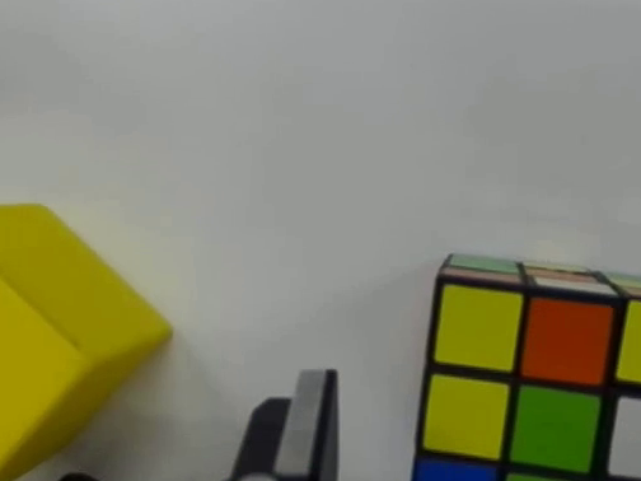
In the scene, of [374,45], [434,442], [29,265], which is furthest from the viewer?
[374,45]

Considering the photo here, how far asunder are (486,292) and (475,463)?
36 mm

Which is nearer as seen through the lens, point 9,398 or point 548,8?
point 9,398

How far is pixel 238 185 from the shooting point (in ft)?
0.813

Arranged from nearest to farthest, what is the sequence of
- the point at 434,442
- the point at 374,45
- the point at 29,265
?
the point at 434,442 < the point at 29,265 < the point at 374,45

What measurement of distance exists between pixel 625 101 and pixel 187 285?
0.122 m

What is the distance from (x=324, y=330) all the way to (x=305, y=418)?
0.109 metres

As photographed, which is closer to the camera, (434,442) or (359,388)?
(434,442)

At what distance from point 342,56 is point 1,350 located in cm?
10.9

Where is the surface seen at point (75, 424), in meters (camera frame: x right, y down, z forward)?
(-0.063, 0.048, 0.242)

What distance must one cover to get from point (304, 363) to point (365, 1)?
94mm

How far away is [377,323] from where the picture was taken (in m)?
0.243

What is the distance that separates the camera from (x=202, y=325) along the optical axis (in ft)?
0.825

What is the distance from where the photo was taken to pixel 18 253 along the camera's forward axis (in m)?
0.218

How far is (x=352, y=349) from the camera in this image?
0.244 m

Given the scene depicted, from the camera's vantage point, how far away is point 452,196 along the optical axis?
0.238 metres

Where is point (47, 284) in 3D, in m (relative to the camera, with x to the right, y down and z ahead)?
(-0.061, 0.010, 0.215)

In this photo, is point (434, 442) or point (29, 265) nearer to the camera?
point (434, 442)

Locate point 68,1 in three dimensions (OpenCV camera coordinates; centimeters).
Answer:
(-6.5, -6.1, 25.4)

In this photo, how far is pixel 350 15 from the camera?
0.790 ft

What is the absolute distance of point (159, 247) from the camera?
0.252 metres

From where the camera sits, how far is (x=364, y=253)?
9.56 inches

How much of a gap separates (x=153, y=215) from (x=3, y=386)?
0.219 ft
